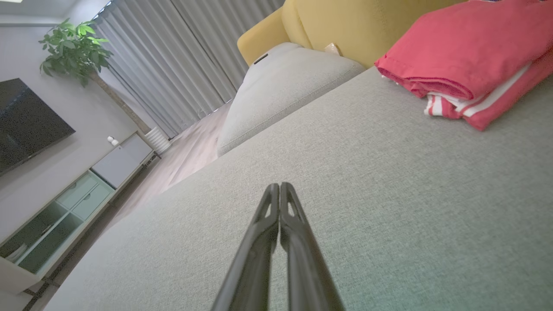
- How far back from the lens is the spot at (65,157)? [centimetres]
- ~222 cm.
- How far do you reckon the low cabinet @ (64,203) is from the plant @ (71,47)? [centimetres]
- ~197 cm.
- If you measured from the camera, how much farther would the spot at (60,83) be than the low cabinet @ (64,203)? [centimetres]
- ~75 cm.
